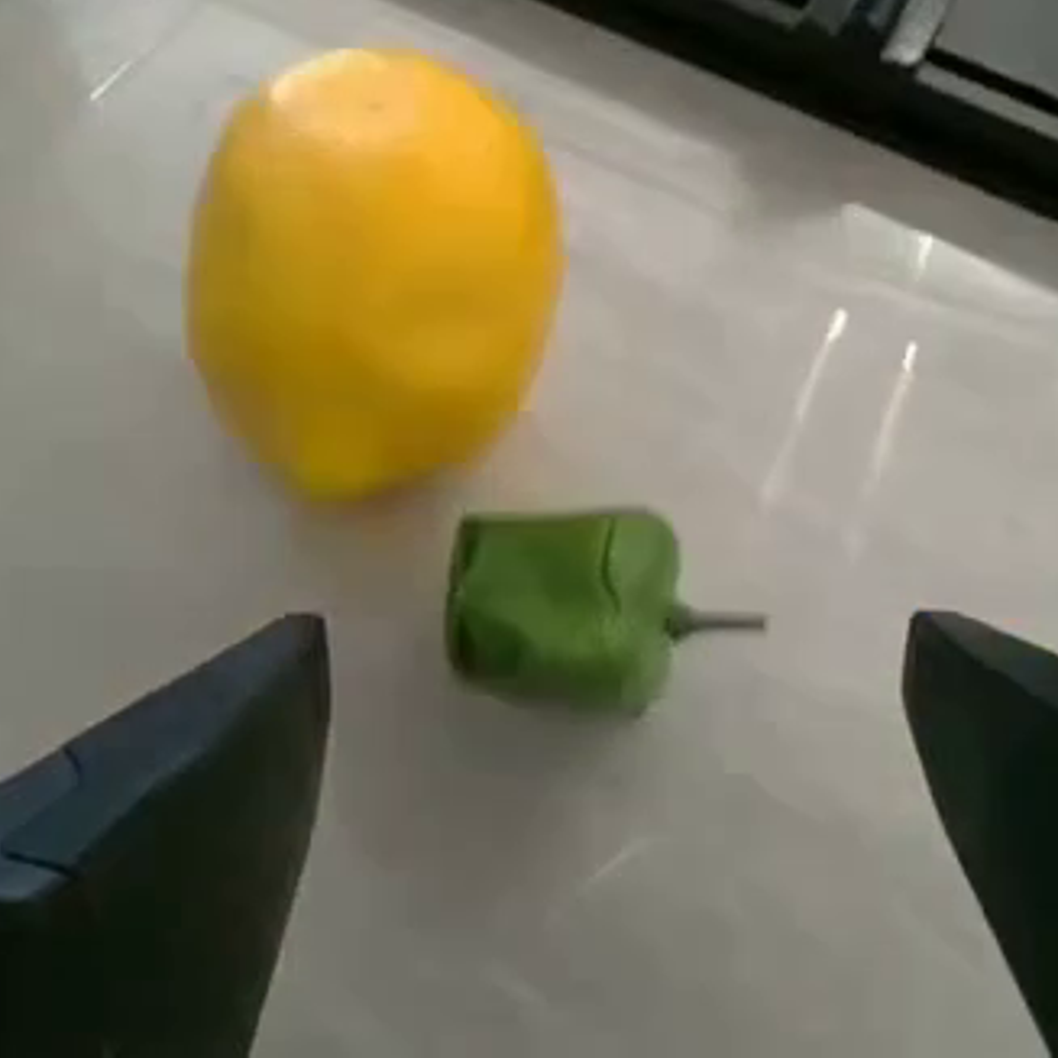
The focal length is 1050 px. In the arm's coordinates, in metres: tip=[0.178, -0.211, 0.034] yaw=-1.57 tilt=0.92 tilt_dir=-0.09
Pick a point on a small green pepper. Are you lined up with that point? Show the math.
Small green pepper: pixel (571, 619)
Spot straight below the gripper: (573, 779)
Gap right in the image ~ -0.003 m
Gap up in the image ~ 0.016 m
Image right, in the arm's axes = (cos(yaw), sin(yaw)) = (cos(-1.57), sin(-1.57)) = (0.001, -1.000)
Image up, in the arm's axes = (-sin(yaw), cos(yaw)) = (1.000, 0.001)
Move = gap right * image right + gap up * image up = -0.003 * (0.001, -1.000) + 0.016 * (1.000, 0.001) = (0.016, 0.003) m
Goal = tip + move = (0.178, -0.211) + (0.016, 0.003) = (0.194, -0.208) m
Distance to move = sqrt(0.016**2 + 0.003**2) = 0.016 m
Lined up (within 0.02 m)? 0.016 < 0.02, so yes
